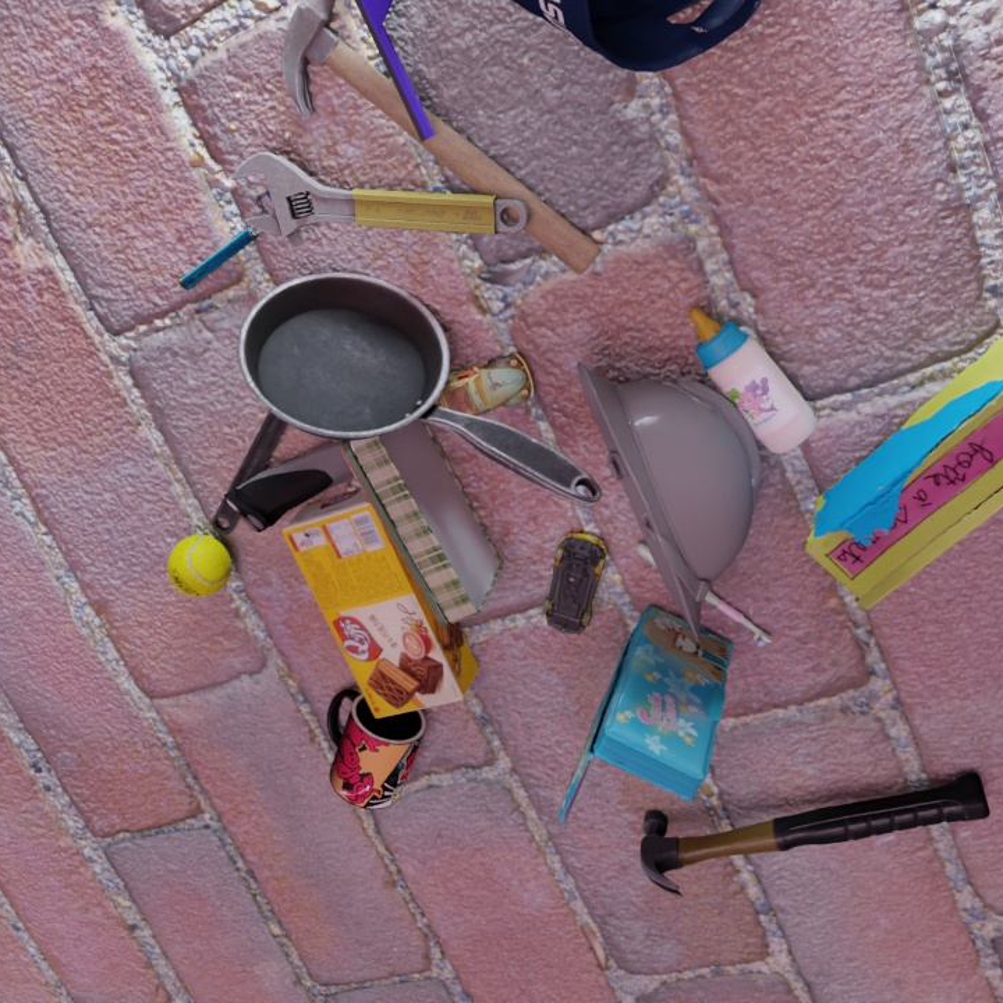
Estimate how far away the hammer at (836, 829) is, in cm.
123.5
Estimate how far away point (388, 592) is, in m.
1.268
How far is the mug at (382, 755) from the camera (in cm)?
138.0
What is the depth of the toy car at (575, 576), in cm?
123.7
